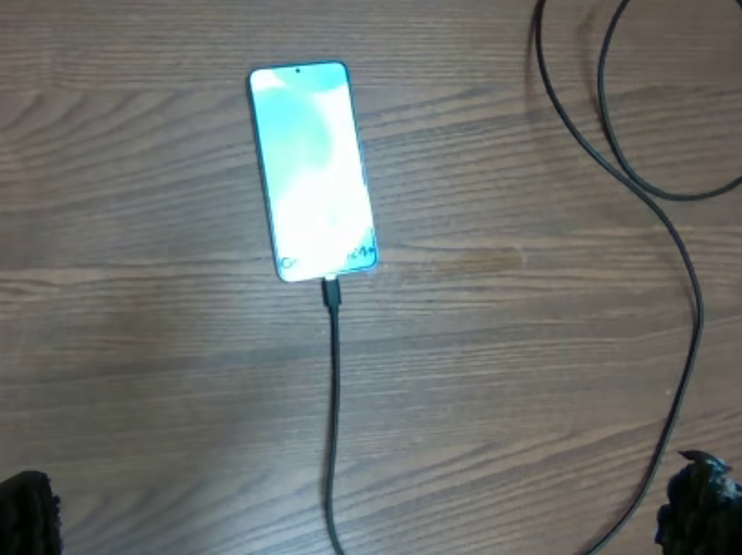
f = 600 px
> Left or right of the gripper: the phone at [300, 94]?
Left.
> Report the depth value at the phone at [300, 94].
~43.8 cm.
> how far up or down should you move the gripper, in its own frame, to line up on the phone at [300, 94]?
Up: 1.3 cm.
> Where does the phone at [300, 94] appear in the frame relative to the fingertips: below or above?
Above.
